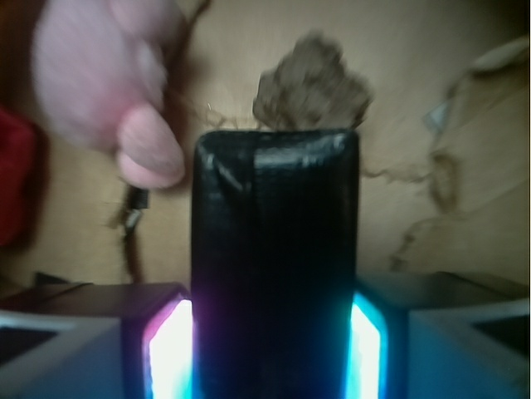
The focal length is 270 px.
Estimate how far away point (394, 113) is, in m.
0.094
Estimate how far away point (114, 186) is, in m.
0.099
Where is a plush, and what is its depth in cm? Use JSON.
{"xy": [98, 70], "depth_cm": 6.5}
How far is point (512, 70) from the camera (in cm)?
8.0
